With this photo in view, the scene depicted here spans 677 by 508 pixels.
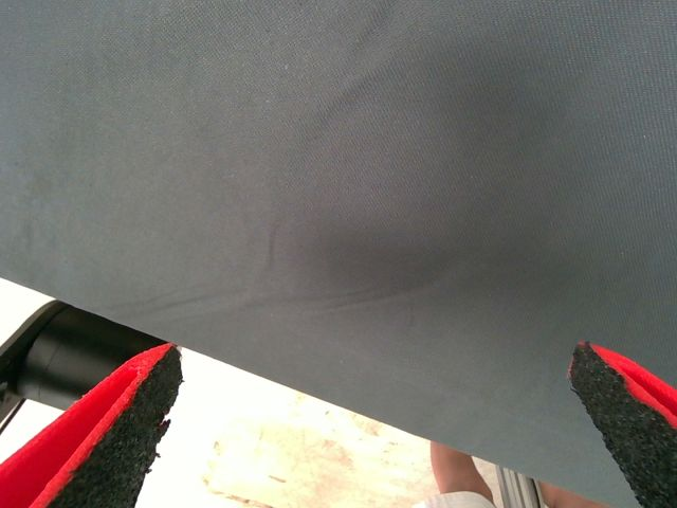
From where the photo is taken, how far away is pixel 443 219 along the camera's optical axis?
0.581 feet

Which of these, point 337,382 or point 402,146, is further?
point 337,382

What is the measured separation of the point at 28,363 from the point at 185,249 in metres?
0.40

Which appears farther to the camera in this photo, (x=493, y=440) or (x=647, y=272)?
(x=493, y=440)

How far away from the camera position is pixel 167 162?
0.18 metres

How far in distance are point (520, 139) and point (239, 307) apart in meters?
0.15

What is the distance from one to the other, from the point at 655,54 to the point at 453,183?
0.08 m

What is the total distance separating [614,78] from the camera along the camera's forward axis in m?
0.14

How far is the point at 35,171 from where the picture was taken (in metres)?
0.18

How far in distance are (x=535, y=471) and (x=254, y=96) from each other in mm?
284

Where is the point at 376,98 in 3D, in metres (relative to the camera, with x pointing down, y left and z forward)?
(-0.061, -0.013, 0.153)

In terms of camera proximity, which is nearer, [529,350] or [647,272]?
[647,272]

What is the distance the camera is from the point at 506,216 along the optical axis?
6.82 inches

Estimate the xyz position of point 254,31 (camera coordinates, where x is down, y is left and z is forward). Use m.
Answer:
(-0.083, 0.031, 0.145)

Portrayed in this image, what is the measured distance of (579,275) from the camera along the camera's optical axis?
185 millimetres

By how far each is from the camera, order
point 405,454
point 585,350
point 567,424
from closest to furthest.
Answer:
point 585,350 → point 567,424 → point 405,454

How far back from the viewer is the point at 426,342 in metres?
0.22

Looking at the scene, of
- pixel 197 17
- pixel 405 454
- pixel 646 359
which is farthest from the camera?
pixel 405 454

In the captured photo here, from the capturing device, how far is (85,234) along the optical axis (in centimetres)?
20.2

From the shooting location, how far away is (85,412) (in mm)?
71

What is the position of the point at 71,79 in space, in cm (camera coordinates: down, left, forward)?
(-7.3, 10.8, 16.1)

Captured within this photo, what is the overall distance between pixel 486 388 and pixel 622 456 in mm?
158

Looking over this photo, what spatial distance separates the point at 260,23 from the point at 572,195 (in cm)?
13.8
